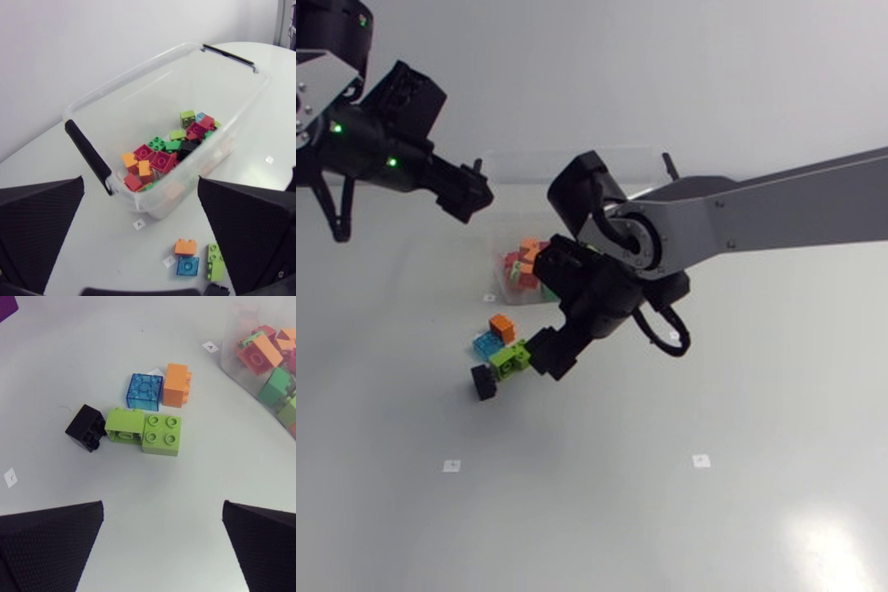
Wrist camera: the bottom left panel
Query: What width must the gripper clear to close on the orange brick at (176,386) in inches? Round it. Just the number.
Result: 1
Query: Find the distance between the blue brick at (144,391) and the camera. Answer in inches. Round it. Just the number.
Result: 8
